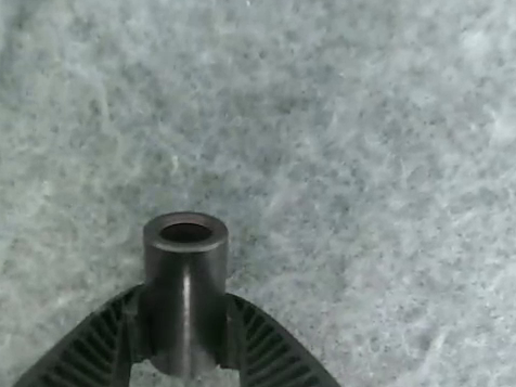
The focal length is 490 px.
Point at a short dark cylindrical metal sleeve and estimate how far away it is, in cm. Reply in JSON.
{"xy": [186, 244], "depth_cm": 10.6}
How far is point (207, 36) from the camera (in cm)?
12.8
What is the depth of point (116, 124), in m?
0.128
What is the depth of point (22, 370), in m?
0.132
